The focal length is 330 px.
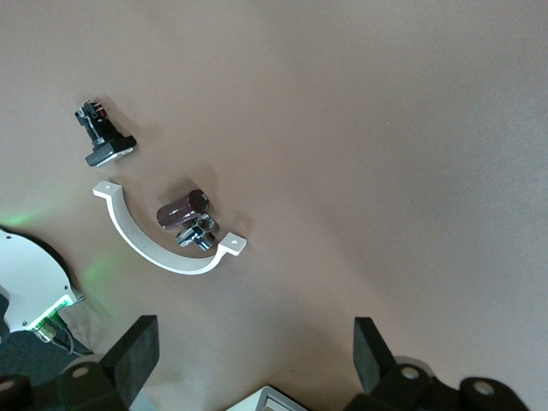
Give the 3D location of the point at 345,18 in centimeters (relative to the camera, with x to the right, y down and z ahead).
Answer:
(5.0, -13.9, 24.0)

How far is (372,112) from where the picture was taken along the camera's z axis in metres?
0.27

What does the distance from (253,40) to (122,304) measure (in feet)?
1.67

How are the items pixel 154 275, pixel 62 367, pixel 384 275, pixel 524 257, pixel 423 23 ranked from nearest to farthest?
pixel 423 23
pixel 524 257
pixel 384 275
pixel 154 275
pixel 62 367

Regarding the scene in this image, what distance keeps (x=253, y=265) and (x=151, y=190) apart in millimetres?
155

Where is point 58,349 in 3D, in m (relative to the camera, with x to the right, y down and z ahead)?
(-0.457, 0.295, 0.690)

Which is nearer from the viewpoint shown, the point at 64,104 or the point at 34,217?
the point at 64,104

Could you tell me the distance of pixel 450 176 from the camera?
0.28 meters

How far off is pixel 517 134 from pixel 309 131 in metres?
0.16

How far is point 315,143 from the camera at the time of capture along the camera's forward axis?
0.993ft

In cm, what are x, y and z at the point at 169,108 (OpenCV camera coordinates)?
(-10.6, -10.0, 32.9)

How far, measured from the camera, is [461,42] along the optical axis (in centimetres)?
22.7

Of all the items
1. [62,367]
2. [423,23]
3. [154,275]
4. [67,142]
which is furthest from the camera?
[62,367]

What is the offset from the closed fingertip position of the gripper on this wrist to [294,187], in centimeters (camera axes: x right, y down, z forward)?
(2.8, -8.4, 17.1)

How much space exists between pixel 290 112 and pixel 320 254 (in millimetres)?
163

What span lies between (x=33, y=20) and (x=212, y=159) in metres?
0.22

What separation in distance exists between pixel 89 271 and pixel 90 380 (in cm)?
52.7

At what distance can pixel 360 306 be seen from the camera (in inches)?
15.74

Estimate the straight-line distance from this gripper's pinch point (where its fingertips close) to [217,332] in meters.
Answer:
0.41

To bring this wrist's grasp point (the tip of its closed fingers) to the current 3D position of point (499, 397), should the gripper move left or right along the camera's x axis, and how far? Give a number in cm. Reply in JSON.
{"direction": "right", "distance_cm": 7.3}

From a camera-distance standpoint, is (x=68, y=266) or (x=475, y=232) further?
(x=68, y=266)

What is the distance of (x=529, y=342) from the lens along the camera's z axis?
0.35 m

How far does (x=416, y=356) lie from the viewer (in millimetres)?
420

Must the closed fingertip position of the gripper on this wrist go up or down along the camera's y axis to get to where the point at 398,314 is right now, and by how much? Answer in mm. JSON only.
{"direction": "down", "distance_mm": 62}

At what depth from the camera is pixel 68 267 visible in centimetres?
57.1

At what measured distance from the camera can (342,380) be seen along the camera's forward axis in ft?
1.65

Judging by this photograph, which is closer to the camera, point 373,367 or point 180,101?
point 373,367
